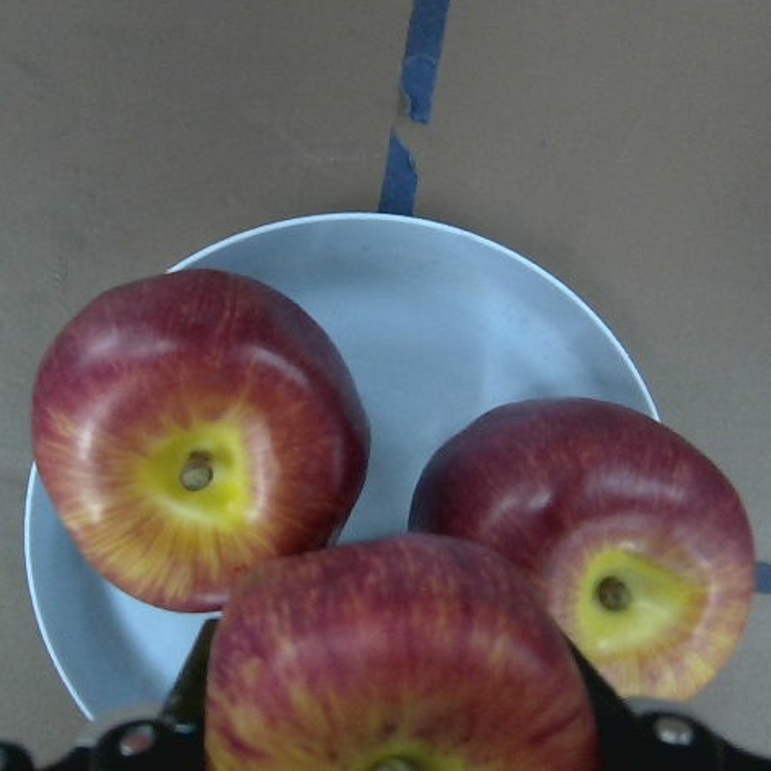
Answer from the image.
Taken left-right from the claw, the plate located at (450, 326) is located 2.5 cm to the right.
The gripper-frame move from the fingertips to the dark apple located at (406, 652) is 0.0 cm to the right, 2.5 cm up and 5.1 cm back.
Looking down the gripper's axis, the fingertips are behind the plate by 6.2 cm.
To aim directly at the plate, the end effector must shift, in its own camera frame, up.
